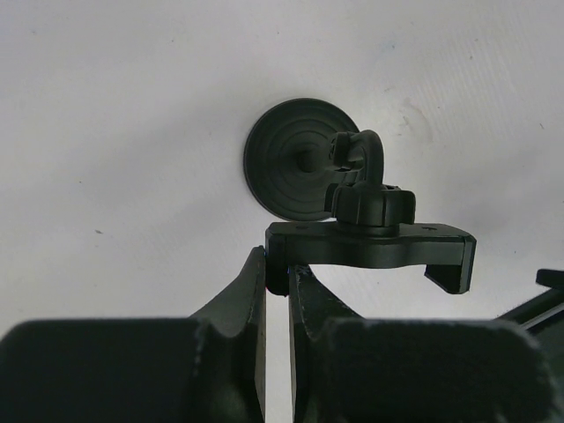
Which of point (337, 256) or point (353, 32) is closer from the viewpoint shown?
point (337, 256)

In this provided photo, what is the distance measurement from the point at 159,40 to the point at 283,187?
0.163 meters

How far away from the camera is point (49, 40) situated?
283 millimetres

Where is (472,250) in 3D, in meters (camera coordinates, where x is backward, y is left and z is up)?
(-0.129, -0.071, -0.013)

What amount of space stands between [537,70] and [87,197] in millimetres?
439

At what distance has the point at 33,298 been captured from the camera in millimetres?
314

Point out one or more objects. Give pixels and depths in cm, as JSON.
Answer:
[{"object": "phone stand", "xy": [370, 242], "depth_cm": 12.1}, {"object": "table", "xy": [107, 132], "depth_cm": 29.9}]

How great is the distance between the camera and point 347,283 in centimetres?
34.5

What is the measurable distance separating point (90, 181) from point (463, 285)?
11.86 inches

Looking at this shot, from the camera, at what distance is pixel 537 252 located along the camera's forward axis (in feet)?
1.190

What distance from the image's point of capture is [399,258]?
12.2cm

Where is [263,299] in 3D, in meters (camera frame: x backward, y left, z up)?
(-0.094, 0.006, -0.022)

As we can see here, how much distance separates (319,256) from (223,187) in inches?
8.19

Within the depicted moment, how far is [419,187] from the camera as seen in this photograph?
33.8 cm

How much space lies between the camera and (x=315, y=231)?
0.131m

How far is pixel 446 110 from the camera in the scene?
12.94 inches

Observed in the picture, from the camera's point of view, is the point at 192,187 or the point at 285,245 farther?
the point at 192,187
